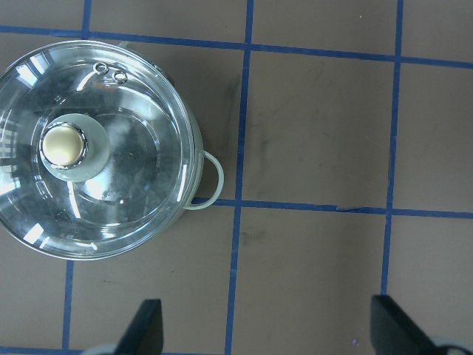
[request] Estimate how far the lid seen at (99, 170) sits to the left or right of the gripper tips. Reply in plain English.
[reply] Looks like 15.7 centimetres to the left.
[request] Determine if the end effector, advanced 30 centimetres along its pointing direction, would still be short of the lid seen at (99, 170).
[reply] no
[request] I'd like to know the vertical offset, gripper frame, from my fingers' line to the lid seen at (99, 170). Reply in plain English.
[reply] Should be 4.8 centimetres up.
